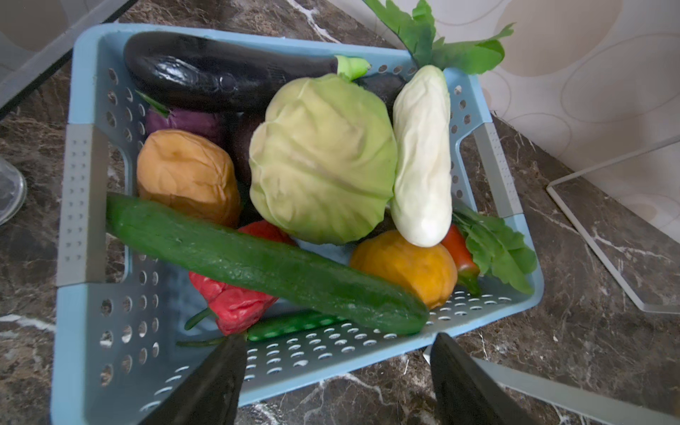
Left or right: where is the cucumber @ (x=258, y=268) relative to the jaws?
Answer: I'd say left.
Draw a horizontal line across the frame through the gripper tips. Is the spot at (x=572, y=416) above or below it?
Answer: The spot at (x=572, y=416) appears below the gripper tips in the frame.
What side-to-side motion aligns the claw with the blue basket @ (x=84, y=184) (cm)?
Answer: 12.6 cm to the left, approximately.
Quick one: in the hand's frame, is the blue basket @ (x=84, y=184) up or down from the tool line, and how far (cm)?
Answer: Move 4.6 cm up.
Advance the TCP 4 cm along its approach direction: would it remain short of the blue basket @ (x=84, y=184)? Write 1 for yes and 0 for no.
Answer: 1
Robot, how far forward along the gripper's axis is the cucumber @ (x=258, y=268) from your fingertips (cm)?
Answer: Still 4.0 cm.
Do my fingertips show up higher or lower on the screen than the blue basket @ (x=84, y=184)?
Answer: In the photo, the fingertips appear lower than the blue basket @ (x=84, y=184).
